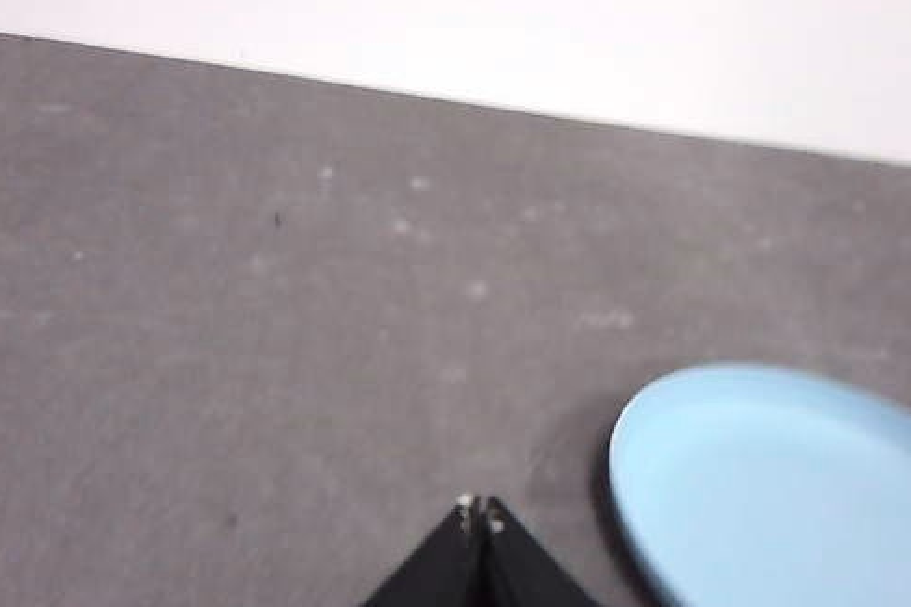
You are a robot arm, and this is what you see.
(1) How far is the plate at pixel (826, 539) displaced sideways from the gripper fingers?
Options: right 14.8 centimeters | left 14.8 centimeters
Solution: right 14.8 centimeters
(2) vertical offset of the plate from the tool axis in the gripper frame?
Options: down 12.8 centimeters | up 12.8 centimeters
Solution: down 12.8 centimeters
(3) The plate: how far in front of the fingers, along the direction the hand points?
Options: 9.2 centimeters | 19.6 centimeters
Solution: 19.6 centimeters
